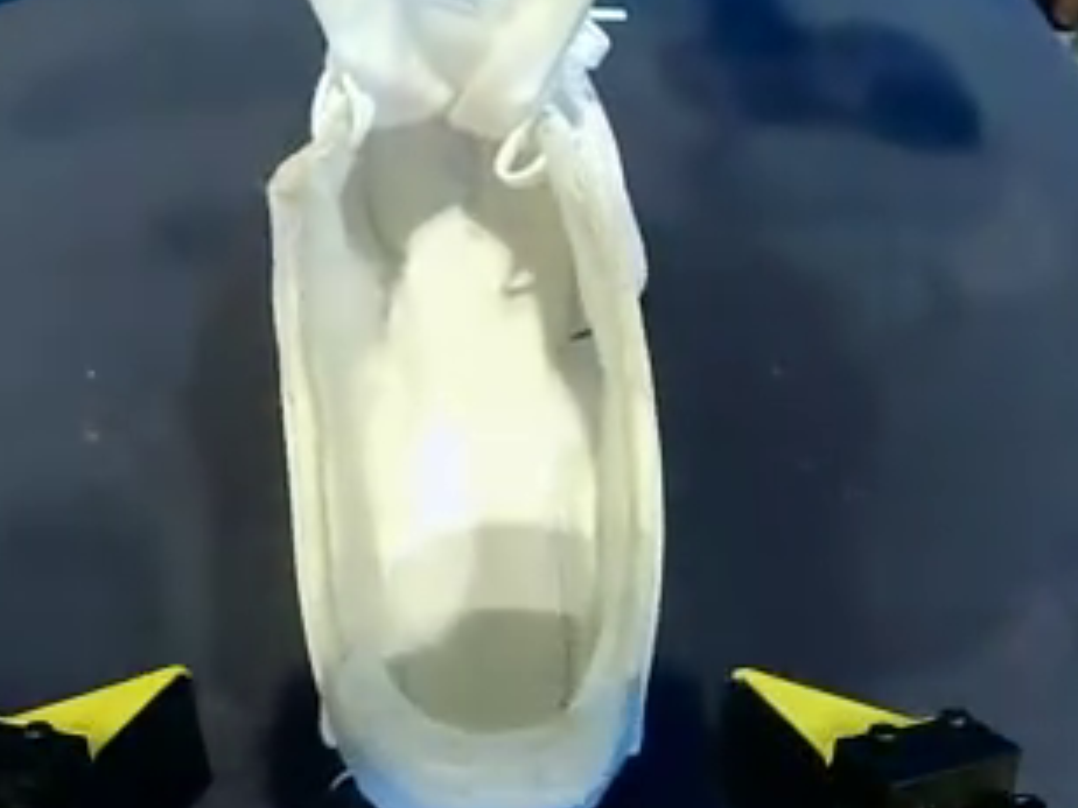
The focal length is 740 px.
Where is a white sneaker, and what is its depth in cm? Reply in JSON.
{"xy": [456, 424], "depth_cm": 22.2}
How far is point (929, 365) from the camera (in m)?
0.239
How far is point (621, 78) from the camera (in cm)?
29.6
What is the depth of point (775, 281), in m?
0.254
